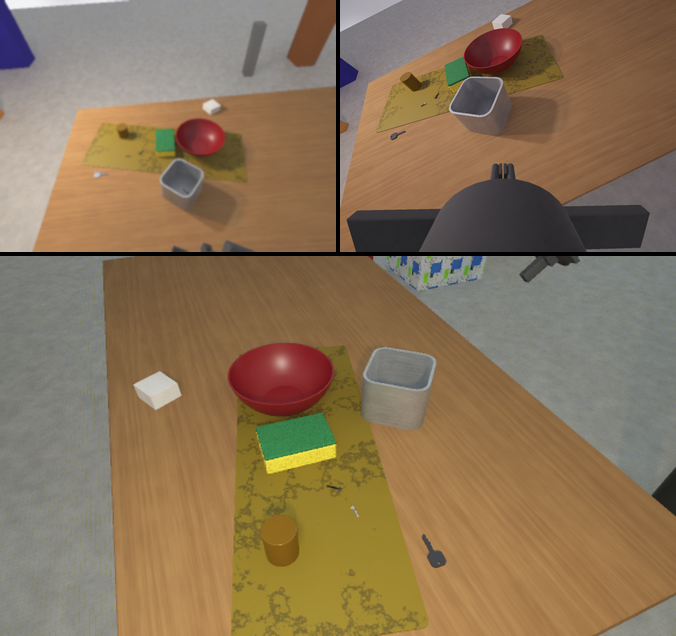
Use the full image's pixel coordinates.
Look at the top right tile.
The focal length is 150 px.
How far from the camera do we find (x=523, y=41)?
51.1cm

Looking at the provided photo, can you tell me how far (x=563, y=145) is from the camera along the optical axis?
0.307 metres

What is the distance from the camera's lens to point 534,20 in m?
0.560

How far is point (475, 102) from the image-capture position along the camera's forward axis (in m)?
0.411

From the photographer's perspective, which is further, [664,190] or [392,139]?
[664,190]

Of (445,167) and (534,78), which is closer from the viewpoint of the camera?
(445,167)

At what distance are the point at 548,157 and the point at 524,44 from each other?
0.382 m

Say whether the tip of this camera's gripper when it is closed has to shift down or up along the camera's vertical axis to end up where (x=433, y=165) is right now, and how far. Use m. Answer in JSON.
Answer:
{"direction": "down", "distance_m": 0.056}

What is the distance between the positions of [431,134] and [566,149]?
338 mm

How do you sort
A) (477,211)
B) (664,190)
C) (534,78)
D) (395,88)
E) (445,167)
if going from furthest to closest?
(664,190)
(395,88)
(534,78)
(445,167)
(477,211)

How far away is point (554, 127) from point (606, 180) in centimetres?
13.1

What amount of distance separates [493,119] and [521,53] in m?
0.284

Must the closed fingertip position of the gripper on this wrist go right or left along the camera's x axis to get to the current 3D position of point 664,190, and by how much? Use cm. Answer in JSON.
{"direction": "right", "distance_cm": 70.9}

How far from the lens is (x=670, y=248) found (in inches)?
23.78

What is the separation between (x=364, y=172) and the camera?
405 mm

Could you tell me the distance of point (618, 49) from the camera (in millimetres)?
393

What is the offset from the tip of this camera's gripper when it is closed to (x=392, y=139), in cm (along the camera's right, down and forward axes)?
(-32.3, 0.1, 31.5)

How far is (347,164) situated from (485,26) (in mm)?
1599

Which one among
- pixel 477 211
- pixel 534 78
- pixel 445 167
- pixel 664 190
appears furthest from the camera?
pixel 664 190

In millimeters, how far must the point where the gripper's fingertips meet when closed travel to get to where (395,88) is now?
632

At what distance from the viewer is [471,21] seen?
2055 millimetres

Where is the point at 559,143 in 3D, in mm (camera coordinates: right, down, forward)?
(104, 35, 310)

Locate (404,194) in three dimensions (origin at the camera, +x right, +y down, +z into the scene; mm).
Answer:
(-231, 151, 344)

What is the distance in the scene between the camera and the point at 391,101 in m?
0.533

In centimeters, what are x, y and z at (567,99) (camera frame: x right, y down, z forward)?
(13.8, -6.0, 35.6)

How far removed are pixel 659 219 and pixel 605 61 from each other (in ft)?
2.405

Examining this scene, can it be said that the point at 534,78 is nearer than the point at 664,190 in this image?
Yes
